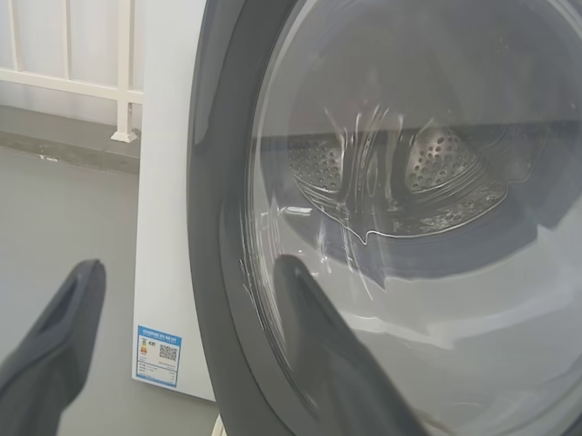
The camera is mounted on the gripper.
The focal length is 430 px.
What's the camera's distance to pixel (x=104, y=92)? Answer in centimeters.
Approximately 117.9 cm.

camera to pixel (x=70, y=42) distance pls
Answer in centimeters.
Approximately 112.8 cm.

Who's closer to the camera, pixel (x=97, y=57) or pixel (x=7, y=255)?
Pixel (x=7, y=255).

Is the distance from the camera to pixel (x=23, y=57) smaller than the distance from the camera to pixel (x=157, y=412)?
No.

Looking at this photo, what's the depth of pixel (x=187, y=338)? Answer in centimeters.
Approximately 56.2 cm.

